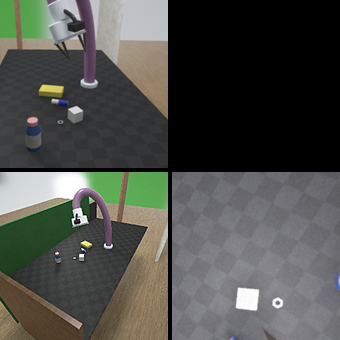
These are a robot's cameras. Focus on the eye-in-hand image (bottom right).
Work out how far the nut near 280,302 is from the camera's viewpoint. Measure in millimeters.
312
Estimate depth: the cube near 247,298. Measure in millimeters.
284
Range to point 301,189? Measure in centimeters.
39.6
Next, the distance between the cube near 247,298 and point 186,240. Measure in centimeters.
22.2
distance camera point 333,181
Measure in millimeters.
399
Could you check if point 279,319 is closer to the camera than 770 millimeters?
yes
